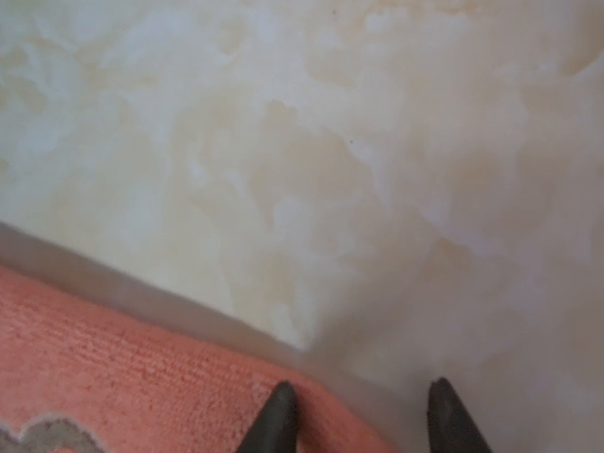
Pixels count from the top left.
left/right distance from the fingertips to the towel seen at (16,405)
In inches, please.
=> 3.9 inches left.
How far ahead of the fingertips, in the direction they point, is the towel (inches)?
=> 0.4 inches ahead.
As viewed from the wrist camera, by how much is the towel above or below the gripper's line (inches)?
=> Roughly 0.6 inches down.
